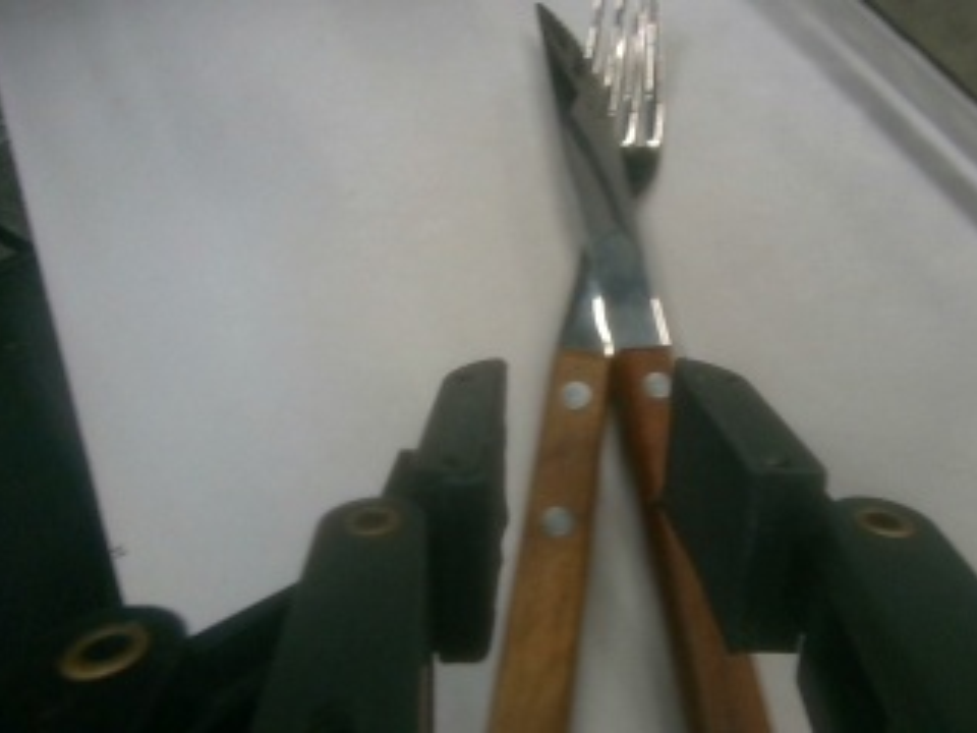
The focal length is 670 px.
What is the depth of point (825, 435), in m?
0.147
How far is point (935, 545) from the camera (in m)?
0.066
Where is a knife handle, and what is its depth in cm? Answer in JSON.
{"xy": [548, 590], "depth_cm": 13.1}
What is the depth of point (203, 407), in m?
0.166
